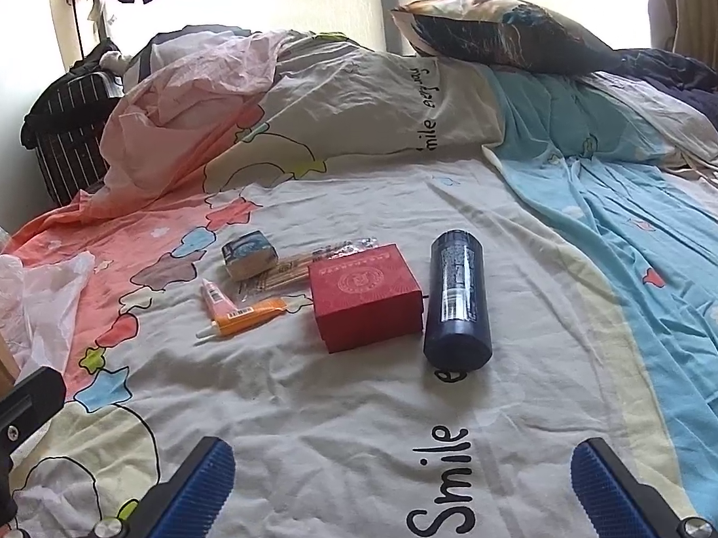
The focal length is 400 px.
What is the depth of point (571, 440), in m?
0.21
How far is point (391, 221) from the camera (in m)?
0.41
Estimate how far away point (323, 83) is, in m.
0.53
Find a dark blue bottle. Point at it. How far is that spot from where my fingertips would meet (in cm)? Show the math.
Where the fingertips would meet: pixel (406, 439), depth ≈ 12.9 cm
Dark blue bottle: pixel (458, 343), depth ≈ 23.8 cm
Ahead = object depth - fingertip depth = 23.8 - 12.9 = 10.9 cm
Right of the fingertips ≈ 3.2 cm
Down from the fingertips ≈ -2.8 cm
Straight-line distance = sqrt(ahead^2 + right^2 + down^2) = sqrt(10.9^2 + 3.2^2 + (-2.8)^2) = 11.7 cm
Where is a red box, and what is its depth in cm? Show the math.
Pixel: (367, 296)
Edge pixels: (314, 309), (418, 285)
Size in pixels = sqrt((418 - 314)^2 + (309 - 285)^2) = 107 px
Physical size ≈ 6.9 cm
Distance = focal length * physical size / size in pixels = 400 * 6.9 / 107 = 25.8 cm
